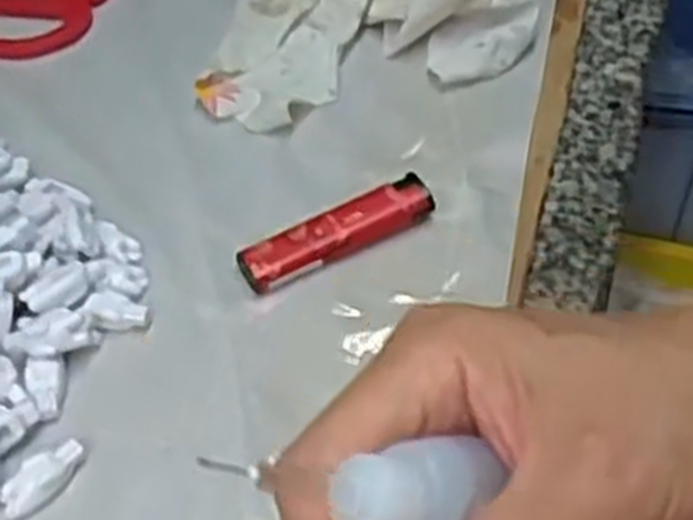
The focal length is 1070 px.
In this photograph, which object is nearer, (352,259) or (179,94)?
(352,259)

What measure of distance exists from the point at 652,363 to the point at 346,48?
0.905ft

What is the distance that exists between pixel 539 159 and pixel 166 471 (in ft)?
0.637

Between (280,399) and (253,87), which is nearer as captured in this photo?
(280,399)

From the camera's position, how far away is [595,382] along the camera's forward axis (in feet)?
0.739

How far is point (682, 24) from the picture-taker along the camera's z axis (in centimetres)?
151.1

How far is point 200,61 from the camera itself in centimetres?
47.7

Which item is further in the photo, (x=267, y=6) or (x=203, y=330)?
(x=267, y=6)

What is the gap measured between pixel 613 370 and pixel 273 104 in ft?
0.801

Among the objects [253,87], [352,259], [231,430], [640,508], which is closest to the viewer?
[640,508]

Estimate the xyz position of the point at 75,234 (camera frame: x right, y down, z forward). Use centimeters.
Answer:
(-9.8, -0.9, 38.4)

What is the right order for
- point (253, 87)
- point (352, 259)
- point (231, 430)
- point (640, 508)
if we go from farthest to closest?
point (253, 87) → point (352, 259) → point (231, 430) → point (640, 508)

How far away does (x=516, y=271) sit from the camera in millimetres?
392

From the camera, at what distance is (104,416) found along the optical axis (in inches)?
14.09

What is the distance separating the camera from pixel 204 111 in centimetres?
44.9

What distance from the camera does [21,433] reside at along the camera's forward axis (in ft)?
1.125

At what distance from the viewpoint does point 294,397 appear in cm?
35.7

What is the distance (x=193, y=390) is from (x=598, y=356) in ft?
0.561

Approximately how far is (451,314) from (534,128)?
22.6 centimetres

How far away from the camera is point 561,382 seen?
226 mm

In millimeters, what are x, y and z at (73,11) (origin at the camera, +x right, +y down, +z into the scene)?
(-130, -118, 506)

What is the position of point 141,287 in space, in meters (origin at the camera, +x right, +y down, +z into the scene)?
(-0.074, 0.010, 0.387)
